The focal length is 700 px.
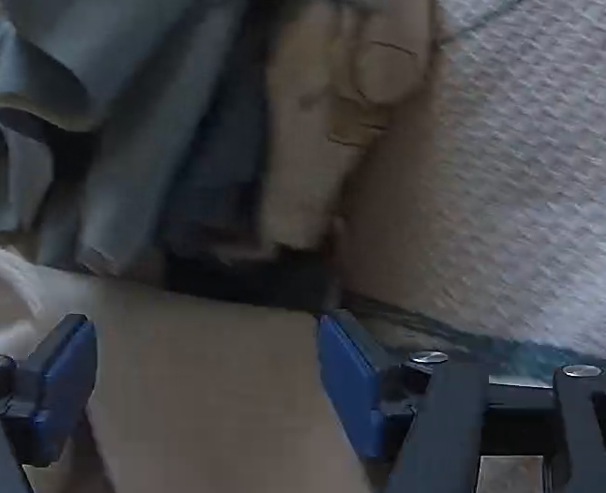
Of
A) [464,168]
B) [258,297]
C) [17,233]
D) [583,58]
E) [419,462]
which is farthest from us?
[17,233]

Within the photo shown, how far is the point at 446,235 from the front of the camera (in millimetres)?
268

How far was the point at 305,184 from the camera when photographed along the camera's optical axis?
278 mm

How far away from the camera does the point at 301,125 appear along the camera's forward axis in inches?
10.66

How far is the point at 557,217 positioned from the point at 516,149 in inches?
1.43

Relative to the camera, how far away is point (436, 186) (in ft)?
0.915

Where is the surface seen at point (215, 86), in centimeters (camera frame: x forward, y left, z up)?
(25.6, 3.2, 6.0)

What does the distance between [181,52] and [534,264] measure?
149 mm

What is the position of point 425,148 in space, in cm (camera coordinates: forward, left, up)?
(29.0, -5.2, 4.0)

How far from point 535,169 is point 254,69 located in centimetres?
11.4

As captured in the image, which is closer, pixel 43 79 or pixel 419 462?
pixel 419 462

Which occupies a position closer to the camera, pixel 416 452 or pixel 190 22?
pixel 416 452

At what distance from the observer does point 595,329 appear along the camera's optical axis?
0.193 m

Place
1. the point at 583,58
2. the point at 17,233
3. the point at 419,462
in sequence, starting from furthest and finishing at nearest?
the point at 17,233 > the point at 583,58 > the point at 419,462

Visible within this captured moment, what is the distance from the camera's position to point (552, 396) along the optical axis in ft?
0.292

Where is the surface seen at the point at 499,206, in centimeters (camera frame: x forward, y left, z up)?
(25.1, -7.3, 1.3)

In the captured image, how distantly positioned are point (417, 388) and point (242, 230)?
0.630 ft

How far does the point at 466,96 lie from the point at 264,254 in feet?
0.349

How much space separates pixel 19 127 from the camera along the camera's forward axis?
26.3cm

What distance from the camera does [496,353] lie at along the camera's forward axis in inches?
8.95

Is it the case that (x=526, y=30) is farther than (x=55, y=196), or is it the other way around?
(x=55, y=196)

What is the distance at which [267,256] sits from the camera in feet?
0.946

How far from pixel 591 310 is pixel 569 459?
5.59 inches
